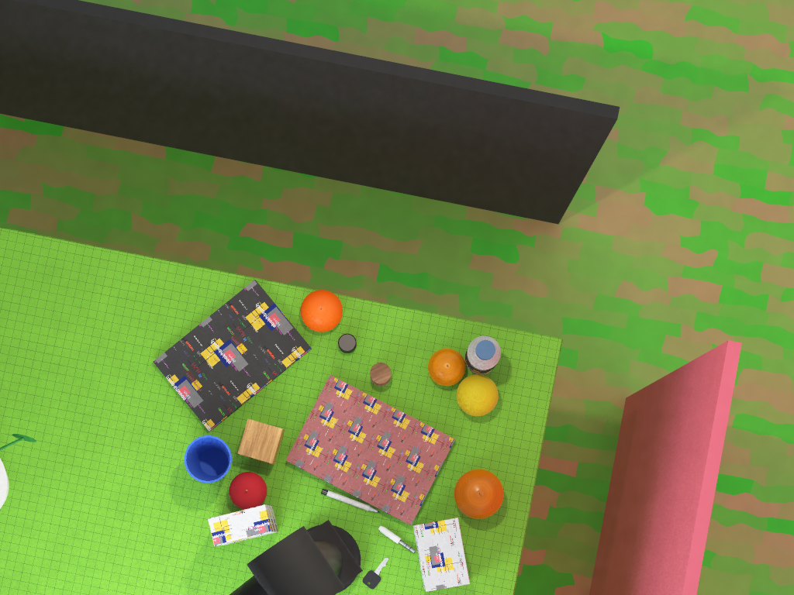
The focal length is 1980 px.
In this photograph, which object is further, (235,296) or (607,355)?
(607,355)

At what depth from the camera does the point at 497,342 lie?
3076 millimetres

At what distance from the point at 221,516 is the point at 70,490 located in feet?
1.055

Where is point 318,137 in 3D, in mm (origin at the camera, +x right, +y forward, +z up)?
(-148, 3729, 301)

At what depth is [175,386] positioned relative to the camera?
3159 millimetres

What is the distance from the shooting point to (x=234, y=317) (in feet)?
10.408

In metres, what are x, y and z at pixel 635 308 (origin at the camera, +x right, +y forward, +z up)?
(0.496, 4.126, -0.023)

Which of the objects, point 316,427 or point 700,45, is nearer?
point 316,427

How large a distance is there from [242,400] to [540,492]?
3.594 feet

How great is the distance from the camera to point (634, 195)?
415.4 centimetres

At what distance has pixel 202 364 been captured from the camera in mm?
3163

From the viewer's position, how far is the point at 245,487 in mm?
3098

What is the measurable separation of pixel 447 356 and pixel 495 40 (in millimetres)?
1247

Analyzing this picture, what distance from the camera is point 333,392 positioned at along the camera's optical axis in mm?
3152

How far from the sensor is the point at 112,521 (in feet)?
10.320

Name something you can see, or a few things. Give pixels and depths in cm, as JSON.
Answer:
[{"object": "plug", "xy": [395, 538], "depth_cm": 313.5}, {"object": "cylinder", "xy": [347, 343], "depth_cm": 315.1}]

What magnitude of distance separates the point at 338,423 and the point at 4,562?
57.2 cm

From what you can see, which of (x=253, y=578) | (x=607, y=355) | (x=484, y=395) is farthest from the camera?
(x=607, y=355)
